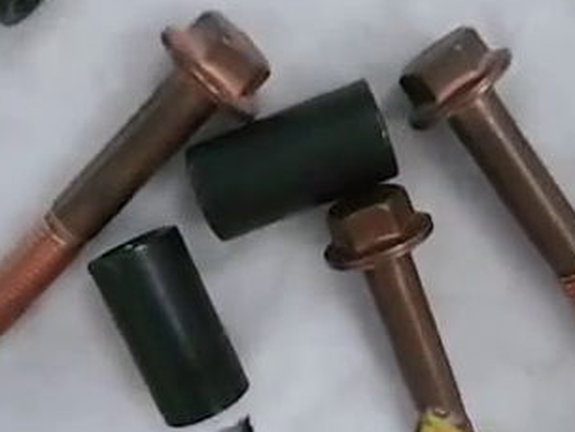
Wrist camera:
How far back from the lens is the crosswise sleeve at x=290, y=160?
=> about 15.6 cm
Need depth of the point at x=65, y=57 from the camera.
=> about 17.2 cm
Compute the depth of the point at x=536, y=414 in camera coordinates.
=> about 17.3 cm
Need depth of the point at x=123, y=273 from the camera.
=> about 16.0 cm
